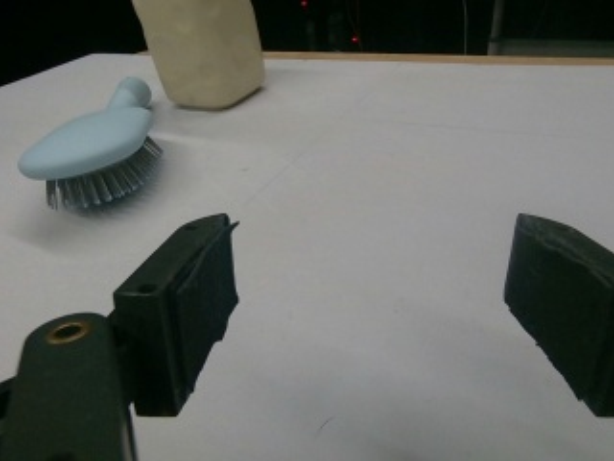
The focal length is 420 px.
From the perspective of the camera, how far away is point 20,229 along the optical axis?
271mm

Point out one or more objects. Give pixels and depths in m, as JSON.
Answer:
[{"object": "cup", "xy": [202, 48], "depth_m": 0.353}, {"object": "hairbrush", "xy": [94, 139], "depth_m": 0.248}]

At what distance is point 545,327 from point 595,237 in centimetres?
13.5

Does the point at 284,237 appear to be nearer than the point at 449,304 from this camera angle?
No

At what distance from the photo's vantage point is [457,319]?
162 millimetres

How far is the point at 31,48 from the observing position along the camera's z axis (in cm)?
114.2

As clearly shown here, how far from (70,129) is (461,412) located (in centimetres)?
26.9

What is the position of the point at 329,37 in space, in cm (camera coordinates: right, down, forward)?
(10.5, -88.8, 191.1)

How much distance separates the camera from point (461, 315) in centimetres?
16.4

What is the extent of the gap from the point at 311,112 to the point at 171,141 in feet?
0.39

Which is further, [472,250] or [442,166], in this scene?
[442,166]

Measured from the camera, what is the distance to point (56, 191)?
28.4 cm

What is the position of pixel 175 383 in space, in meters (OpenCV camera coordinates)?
(-0.022, 0.026, 0.073)

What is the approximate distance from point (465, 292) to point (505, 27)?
63.52 inches

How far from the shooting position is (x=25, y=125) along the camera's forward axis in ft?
1.44

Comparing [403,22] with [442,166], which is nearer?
[442,166]

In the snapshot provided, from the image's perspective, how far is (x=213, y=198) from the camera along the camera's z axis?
0.871 ft

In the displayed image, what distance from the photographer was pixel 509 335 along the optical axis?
6.01 inches
